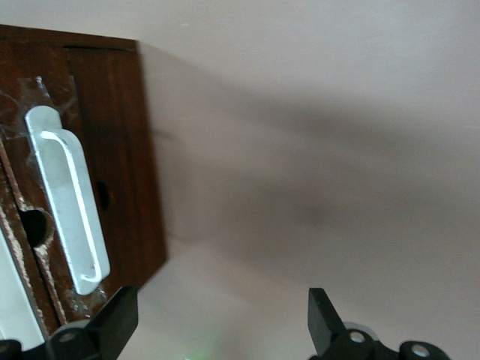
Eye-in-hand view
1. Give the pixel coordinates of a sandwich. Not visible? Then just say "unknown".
unknown
